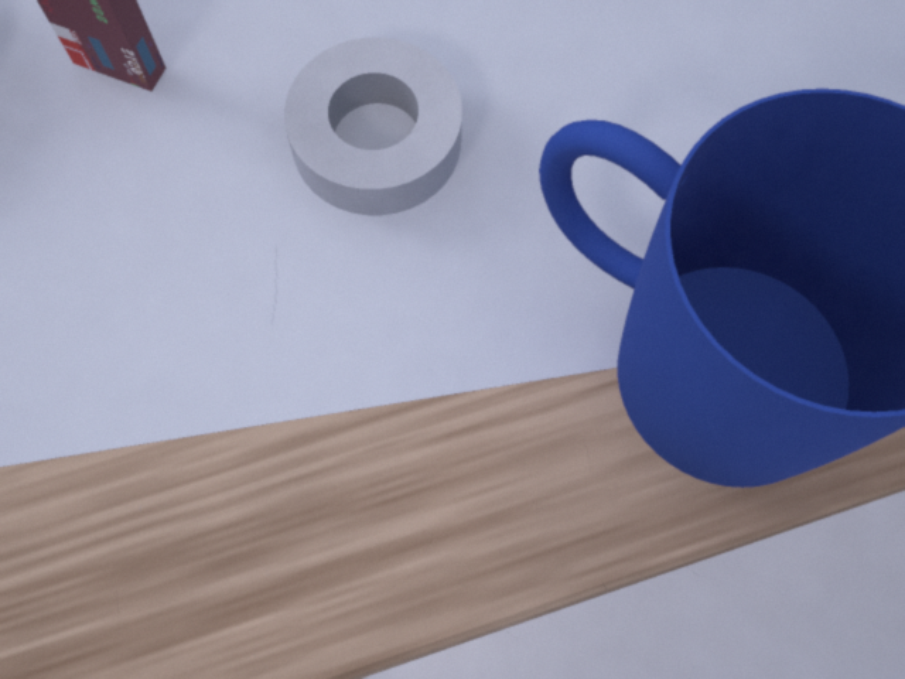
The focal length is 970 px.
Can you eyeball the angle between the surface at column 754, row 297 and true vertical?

Approx. 90°.

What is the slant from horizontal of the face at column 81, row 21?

Approx. 90°.

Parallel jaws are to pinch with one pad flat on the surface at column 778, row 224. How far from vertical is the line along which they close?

Approx. 86°.

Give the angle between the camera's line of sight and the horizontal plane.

Approx. 69°.

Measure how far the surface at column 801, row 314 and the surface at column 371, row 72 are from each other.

Approx. 172 millimeters.

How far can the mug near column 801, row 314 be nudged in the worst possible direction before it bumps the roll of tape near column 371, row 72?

Approx. 45 millimeters.

